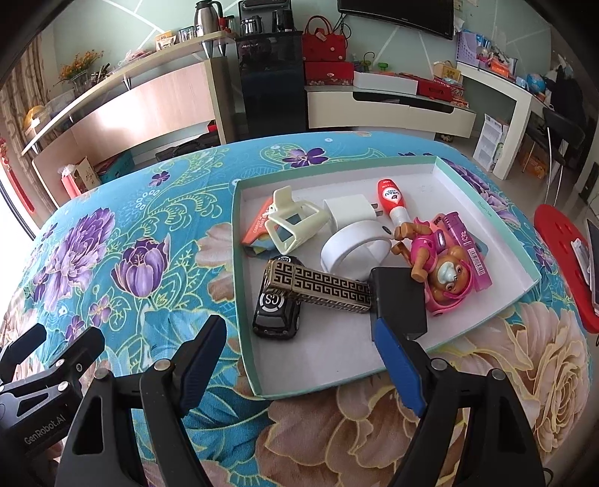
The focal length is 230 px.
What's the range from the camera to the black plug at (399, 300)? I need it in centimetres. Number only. 14.9
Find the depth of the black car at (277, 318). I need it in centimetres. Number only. 15.1
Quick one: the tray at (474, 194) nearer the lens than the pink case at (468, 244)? No
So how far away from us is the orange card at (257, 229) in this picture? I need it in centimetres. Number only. 21.2
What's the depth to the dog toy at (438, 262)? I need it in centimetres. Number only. 15.3
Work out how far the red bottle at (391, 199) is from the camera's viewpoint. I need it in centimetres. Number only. 23.0
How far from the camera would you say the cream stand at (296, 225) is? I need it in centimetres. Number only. 18.4
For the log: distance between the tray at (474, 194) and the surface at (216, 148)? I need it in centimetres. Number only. 41.8
